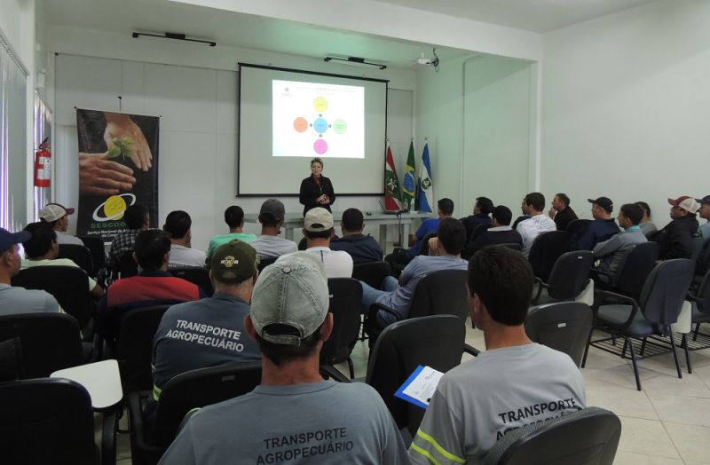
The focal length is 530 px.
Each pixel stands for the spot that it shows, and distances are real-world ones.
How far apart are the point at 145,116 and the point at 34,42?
3101 millimetres

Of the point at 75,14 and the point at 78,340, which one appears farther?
the point at 75,14

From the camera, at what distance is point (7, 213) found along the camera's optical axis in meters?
3.80

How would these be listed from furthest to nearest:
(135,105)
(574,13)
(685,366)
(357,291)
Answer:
(135,105)
(574,13)
(685,366)
(357,291)

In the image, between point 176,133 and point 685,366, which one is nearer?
point 685,366

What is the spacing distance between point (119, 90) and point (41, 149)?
3.03 metres

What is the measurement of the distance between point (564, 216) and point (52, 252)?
5658 millimetres

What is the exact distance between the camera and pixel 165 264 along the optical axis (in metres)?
2.70

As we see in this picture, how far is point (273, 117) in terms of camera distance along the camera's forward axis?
9.06 m

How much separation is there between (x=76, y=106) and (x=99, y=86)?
0.45 m

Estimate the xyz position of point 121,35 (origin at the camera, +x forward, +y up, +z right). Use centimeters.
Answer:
(812, 305, -362)

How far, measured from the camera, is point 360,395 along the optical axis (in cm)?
104

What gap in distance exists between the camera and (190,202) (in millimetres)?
8820

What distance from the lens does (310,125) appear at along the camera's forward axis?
30.2 ft

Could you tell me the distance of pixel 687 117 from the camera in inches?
238

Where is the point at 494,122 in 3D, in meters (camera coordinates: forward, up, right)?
(8.73, 1.84, 2.32)

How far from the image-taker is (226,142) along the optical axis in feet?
29.7

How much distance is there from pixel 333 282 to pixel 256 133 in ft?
21.8

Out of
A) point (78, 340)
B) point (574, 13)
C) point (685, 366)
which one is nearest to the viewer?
point (78, 340)

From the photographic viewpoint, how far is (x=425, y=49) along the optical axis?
8867 millimetres

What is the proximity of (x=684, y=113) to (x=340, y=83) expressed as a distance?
5.53 meters

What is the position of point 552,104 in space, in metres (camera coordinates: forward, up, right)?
(7.76, 1.89, 2.92)

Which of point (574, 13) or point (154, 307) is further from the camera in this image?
point (574, 13)
